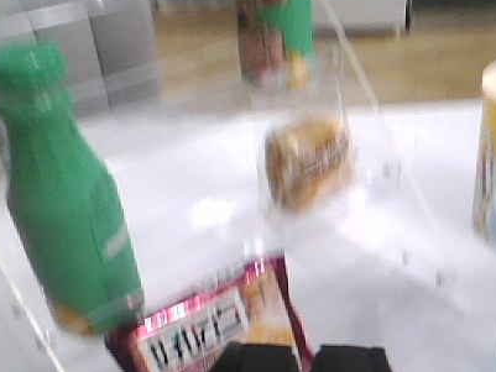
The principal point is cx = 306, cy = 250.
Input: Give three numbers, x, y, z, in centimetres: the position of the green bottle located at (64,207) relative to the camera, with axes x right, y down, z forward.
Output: (-14.4, -2.6, 36.3)
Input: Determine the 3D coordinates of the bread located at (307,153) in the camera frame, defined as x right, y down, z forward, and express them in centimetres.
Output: (0.1, -7.9, 49.6)
